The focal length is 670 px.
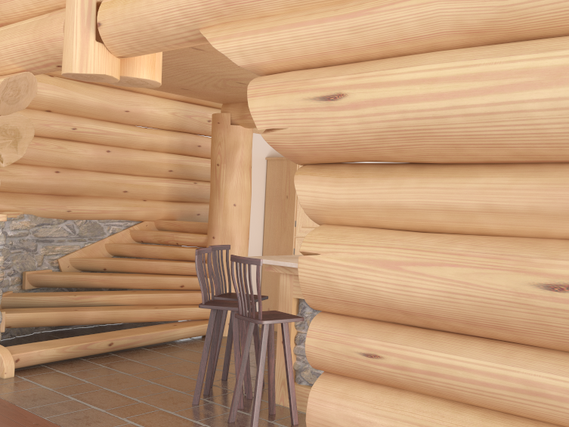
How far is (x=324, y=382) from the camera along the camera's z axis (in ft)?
11.1

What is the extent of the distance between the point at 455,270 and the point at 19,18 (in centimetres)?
468

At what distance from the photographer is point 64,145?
8558 millimetres

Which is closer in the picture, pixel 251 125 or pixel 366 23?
pixel 366 23

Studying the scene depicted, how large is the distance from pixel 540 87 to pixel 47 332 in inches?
292

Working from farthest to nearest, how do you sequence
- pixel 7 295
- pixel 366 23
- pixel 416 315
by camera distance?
pixel 7 295 → pixel 366 23 → pixel 416 315

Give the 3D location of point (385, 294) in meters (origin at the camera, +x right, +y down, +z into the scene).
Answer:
(0.46, 0.37, 3.06)

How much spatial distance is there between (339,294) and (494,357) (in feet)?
2.70

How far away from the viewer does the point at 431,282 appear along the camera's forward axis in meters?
2.90

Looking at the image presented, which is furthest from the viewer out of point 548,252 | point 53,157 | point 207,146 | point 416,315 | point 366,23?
point 207,146

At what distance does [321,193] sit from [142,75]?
233 cm

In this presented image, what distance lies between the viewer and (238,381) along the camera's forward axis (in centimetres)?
526

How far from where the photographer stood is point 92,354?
724cm

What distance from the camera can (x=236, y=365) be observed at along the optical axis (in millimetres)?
5671

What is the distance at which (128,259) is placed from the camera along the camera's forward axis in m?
8.89

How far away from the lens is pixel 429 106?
2892 mm

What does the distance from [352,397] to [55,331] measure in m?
6.34

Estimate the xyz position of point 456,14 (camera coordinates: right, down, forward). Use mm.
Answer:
(759, -879, 2941)

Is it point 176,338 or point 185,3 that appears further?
point 176,338

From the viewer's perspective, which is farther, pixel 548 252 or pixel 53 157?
pixel 53 157

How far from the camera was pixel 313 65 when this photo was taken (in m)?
3.62

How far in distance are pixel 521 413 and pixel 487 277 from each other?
1.87ft

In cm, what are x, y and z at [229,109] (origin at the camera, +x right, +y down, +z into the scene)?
(-71, -135, 876)
